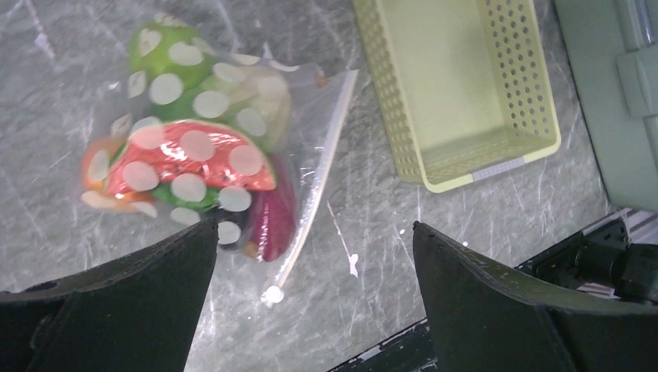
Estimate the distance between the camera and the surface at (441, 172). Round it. That's 45 centimetres.
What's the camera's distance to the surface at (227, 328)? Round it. Close to 42 centimetres.
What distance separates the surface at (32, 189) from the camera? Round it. Estimated at 36 centimetres.
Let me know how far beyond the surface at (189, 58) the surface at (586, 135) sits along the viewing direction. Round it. The surface at (586, 135) sits 26 centimetres further back.
